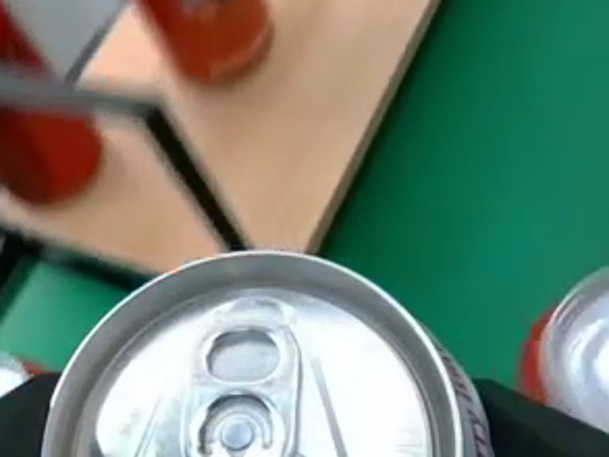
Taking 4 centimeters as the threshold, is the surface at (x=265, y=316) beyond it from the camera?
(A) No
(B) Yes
(B)
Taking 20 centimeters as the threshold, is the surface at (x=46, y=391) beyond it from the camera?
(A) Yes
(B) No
(B)
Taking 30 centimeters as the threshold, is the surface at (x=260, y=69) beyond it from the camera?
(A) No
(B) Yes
(B)
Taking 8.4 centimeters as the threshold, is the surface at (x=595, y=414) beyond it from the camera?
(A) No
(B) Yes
(B)
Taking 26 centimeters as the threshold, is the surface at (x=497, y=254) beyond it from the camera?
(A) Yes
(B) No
(A)
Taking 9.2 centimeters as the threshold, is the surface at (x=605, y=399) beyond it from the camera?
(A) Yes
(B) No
(A)
